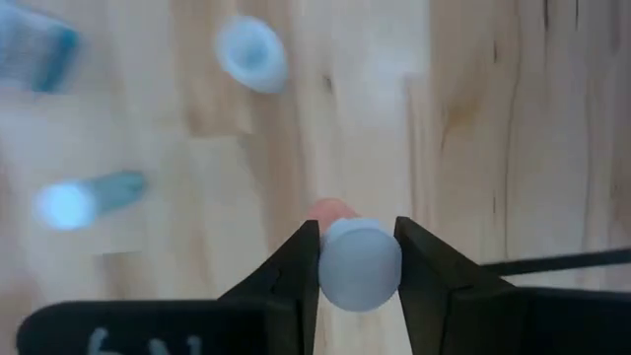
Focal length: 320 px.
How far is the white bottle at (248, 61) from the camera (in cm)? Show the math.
Real size ≈ 3.1 cm
Opposite edges: (233, 77), (276, 34)
Size in the image = √((276 - 233)² + (77 - 34)²) = 61 px
Distance = focal length · real size / size in the image = 320 · 3.1 / 61 = 16.3 cm
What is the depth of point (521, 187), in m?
0.238
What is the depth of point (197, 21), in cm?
21.5
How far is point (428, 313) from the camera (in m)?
0.070
